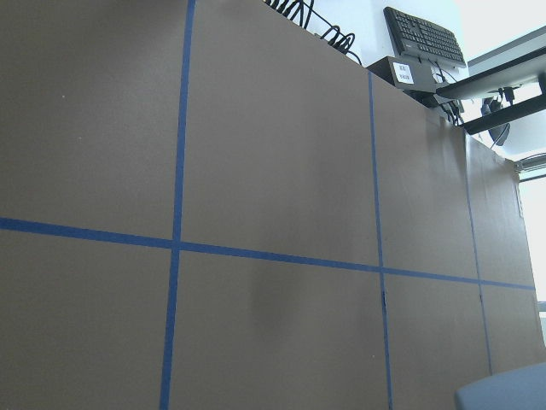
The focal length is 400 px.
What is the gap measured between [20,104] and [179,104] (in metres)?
0.169

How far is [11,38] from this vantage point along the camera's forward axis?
37.0 cm

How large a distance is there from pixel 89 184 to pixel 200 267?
149mm

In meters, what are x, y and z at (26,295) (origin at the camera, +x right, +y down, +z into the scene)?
(-0.212, 0.077, 0.339)

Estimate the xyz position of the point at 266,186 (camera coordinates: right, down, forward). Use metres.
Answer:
(-0.009, -0.028, 0.548)

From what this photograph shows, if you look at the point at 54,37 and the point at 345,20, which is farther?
the point at 345,20

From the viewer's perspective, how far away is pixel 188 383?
1.375ft

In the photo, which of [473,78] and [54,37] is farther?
[473,78]

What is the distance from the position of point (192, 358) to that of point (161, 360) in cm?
3.5

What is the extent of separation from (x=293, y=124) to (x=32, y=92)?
350 millimetres

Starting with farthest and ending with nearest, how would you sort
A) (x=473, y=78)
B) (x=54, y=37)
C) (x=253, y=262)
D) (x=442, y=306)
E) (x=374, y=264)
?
(x=473, y=78) → (x=442, y=306) → (x=374, y=264) → (x=253, y=262) → (x=54, y=37)

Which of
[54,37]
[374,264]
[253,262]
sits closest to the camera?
[54,37]

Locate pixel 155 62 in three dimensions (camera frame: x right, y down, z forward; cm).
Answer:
(-13.9, -17.0, 46.8)

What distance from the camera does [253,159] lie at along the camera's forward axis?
0.542 metres

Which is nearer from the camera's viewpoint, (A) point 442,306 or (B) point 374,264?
(B) point 374,264

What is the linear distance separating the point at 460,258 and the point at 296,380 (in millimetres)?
559

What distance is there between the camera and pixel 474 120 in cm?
109.7

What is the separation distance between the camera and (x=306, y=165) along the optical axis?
0.612m

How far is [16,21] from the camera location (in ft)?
1.233

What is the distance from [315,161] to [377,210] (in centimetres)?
17.0

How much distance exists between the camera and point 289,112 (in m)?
0.610

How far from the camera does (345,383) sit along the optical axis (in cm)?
57.5

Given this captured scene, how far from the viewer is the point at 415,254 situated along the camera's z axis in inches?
30.41
